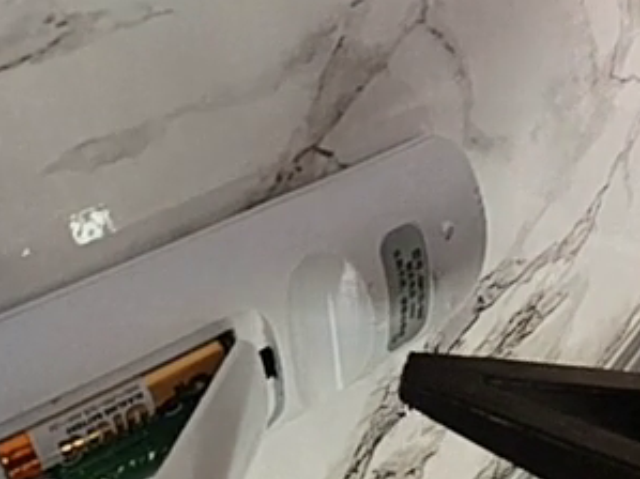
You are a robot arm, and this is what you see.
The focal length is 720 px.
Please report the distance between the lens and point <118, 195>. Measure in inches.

4.9 in

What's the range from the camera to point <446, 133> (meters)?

0.176 m

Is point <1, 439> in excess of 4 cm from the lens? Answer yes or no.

Yes

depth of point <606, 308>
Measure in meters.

0.273 m

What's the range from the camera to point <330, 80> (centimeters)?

14.7 cm

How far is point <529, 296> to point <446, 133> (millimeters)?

77 mm

